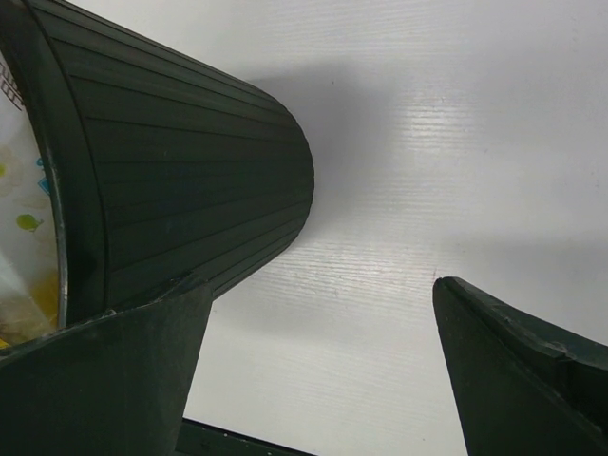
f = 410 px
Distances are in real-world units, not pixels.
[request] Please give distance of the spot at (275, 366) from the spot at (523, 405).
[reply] 38.4 centimeters
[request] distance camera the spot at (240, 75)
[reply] 39.4 centimeters
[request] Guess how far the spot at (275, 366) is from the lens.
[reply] 43.9 centimeters
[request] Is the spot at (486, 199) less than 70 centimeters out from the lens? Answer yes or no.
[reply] yes
